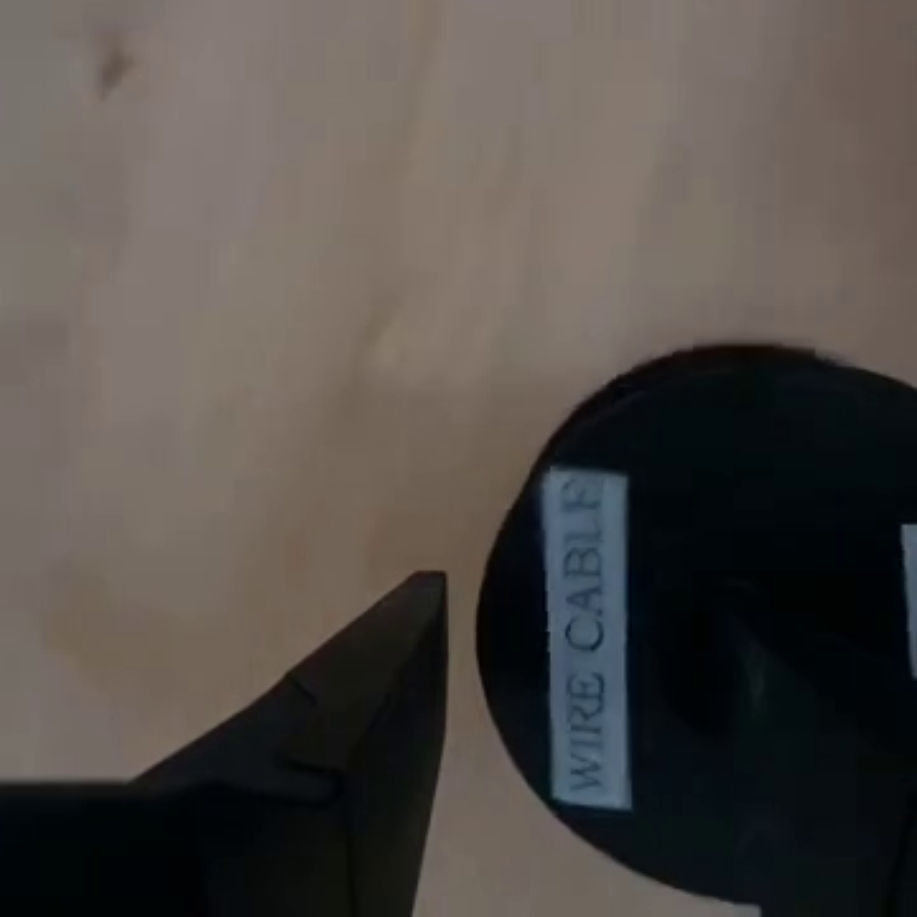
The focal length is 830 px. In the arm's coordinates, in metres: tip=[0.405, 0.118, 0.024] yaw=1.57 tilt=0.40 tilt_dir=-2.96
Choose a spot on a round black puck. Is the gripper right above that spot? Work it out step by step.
Round black puck: at (773, 612)
Spot straight below the gripper: (571, 609)
Offset right in the picture ~ 0.022 m
Offset up in the picture ~ 0.002 m
Picture right, in the arm's axes = (cos(yaw), sin(yaw)) = (cos(1.57), sin(1.57)) = (0.001, 1.000)
Picture up, in the arm's axes = (-sin(yaw), cos(yaw)) = (-1.000, 0.001)
Move = offset right * picture right + offset up * picture up = 0.022 * (0.001, 1.000) + 0.002 * (-1.000, 0.001) = (-0.002, 0.022) m
Target = tip + move = (0.405, 0.118) + (-0.002, 0.022) = (0.403, 0.140) m
Distance to move = sqrt((-0.002)**2 + 0.022**2) = 0.022 m
Lined up (within 0.02 m)? 0.022 >= 0.02, so no
